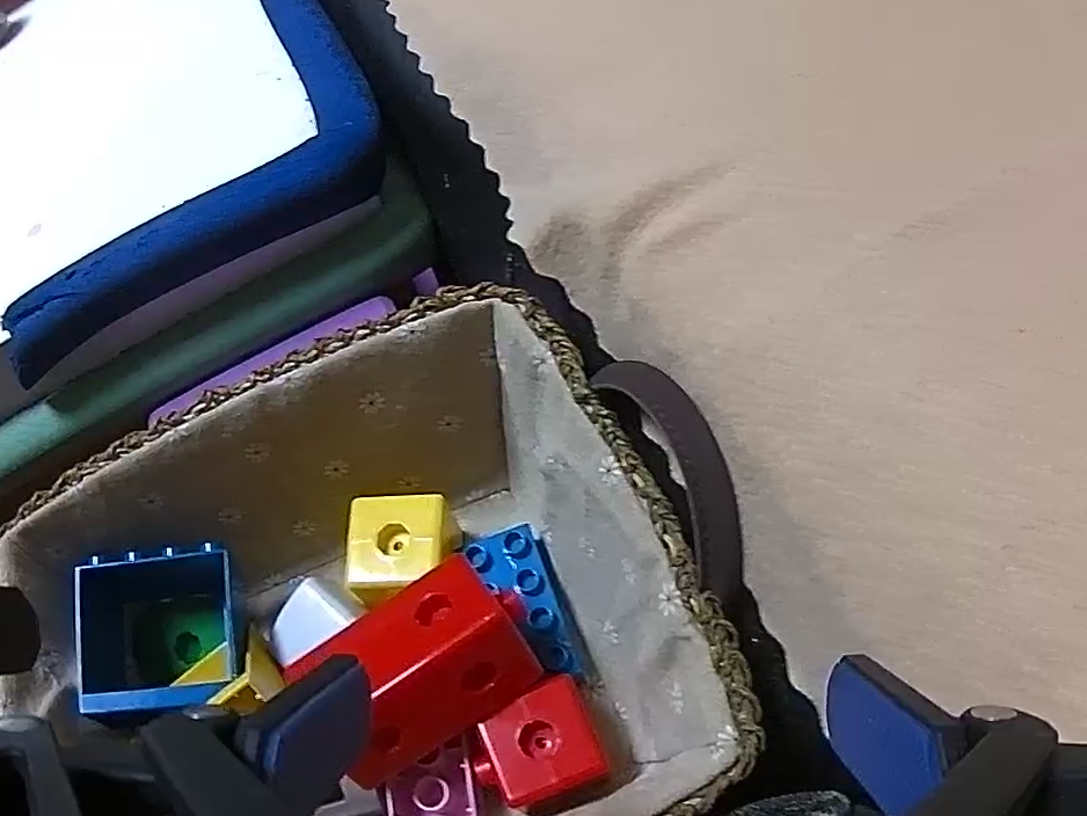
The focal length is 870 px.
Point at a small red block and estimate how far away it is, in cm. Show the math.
Position in the image: (544, 741)
Endpoints: (490, 767), (593, 725)
Apparent size = √((593 − 490)² + (767 − 725)²) = 111 px
True size ≈ 3.7 cm
Distance from the camera = focal length × true size ÷ apparent size = 870 × 3.7 ÷ 111 = 29.0 cm
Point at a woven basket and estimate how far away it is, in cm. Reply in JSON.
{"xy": [698, 606], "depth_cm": 23.4}
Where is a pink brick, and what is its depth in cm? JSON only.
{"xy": [437, 798], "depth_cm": 27.8}
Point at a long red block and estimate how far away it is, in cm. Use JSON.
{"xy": [443, 647], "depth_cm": 25.3}
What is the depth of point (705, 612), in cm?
23.3
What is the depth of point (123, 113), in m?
0.427
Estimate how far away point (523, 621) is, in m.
0.306
